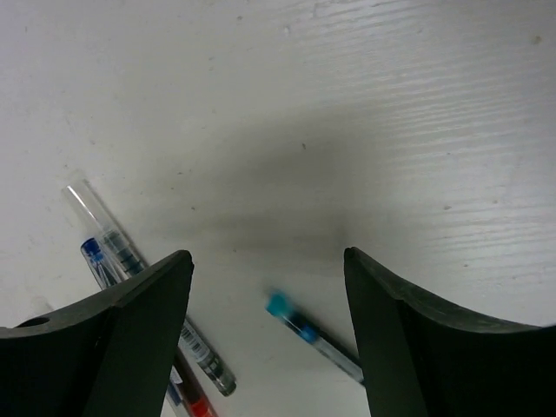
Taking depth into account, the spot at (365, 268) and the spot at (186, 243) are 9 cm apart.
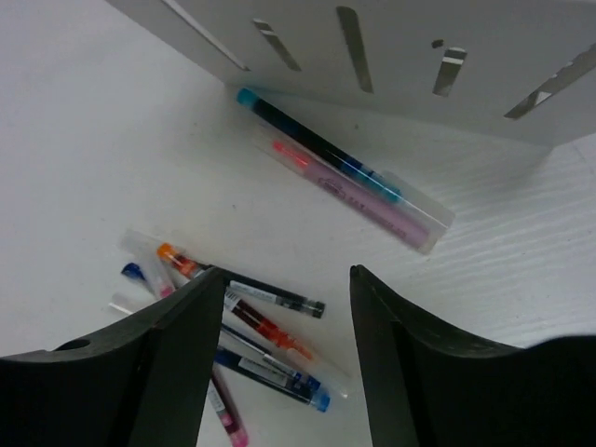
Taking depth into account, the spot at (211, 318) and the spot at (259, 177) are 11 cm apart.
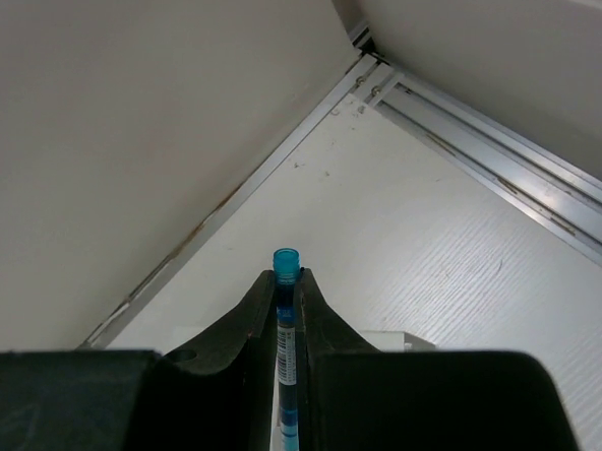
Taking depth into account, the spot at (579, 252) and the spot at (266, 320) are 34 cm apart.
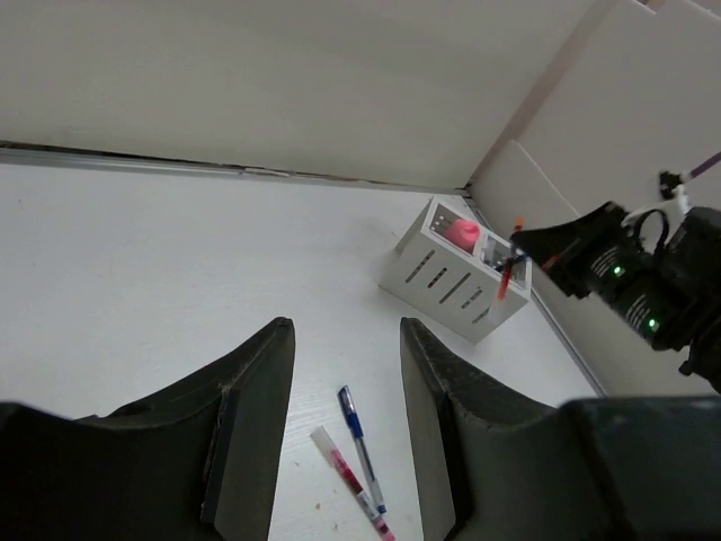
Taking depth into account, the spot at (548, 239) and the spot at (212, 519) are 48 cm apart.
